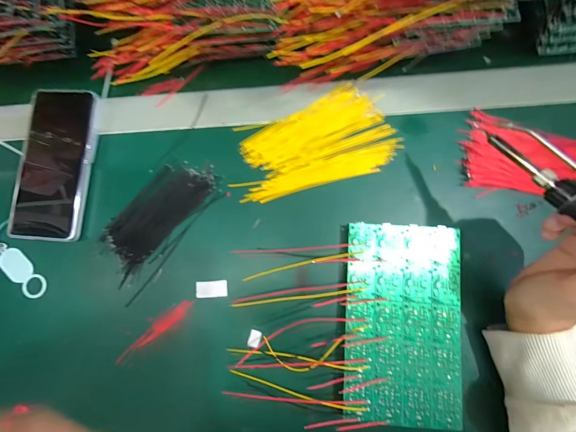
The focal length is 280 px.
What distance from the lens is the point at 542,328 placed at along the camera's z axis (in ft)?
0.703

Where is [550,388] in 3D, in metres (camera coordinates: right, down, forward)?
(0.199, 0.131, 0.214)

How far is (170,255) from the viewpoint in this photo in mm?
287

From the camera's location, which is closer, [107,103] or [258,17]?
[258,17]

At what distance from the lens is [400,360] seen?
254mm

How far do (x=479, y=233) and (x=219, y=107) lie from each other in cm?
29.5

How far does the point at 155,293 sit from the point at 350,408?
8.35 inches

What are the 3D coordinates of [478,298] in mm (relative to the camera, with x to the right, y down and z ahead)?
(184, 80, 273)

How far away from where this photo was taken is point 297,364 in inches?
10.39

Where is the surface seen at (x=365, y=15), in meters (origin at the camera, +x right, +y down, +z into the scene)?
(0.061, -0.158, 0.222)

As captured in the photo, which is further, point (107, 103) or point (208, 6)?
point (107, 103)

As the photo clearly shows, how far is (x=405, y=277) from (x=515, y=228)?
0.407 ft

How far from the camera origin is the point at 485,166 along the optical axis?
278 mm

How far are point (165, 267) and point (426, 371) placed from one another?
0.870 ft

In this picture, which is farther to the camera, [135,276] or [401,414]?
[135,276]

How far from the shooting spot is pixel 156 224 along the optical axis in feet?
0.946

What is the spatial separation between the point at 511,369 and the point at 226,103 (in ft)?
1.187

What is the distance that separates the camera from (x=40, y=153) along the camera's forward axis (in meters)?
0.376

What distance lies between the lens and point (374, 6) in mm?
213

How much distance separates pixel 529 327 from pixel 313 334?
0.571 ft

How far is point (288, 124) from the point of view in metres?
0.296
